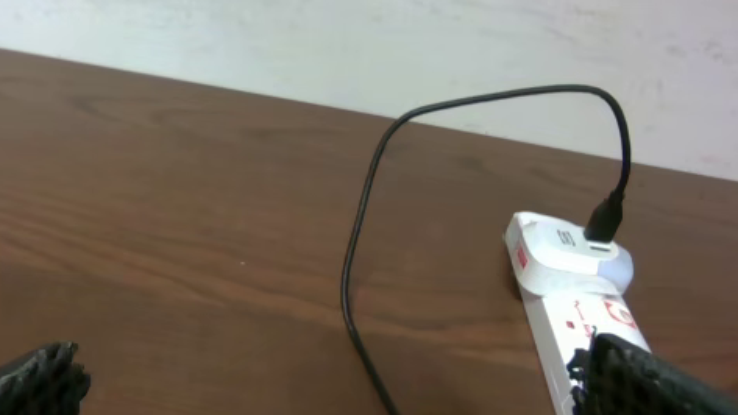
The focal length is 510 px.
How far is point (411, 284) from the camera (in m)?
0.351
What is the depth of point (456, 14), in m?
0.547
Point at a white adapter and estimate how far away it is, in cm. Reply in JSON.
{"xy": [574, 270], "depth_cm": 31.8}
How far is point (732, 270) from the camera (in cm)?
42.4
